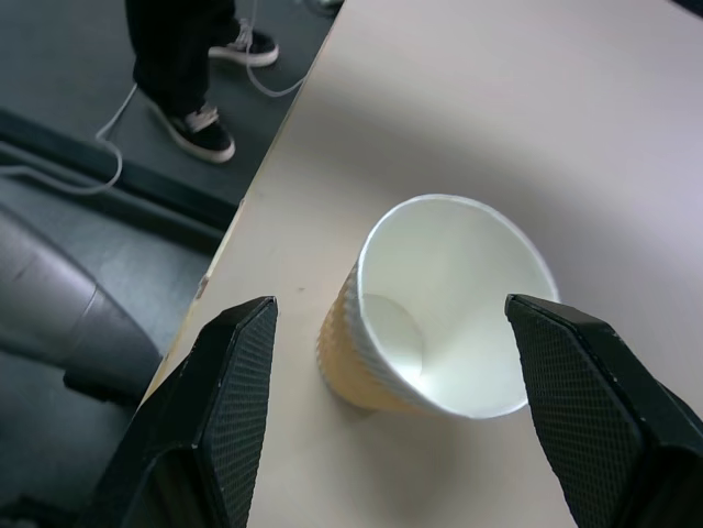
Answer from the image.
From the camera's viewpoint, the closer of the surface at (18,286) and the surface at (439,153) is the surface at (439,153).
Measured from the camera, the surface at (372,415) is 20.7cm away.
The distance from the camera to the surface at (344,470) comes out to 19.5cm.
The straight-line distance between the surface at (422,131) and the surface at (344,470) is 21.0cm.
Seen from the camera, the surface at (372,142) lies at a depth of 27.0cm.
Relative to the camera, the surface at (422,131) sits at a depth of 28.8cm.
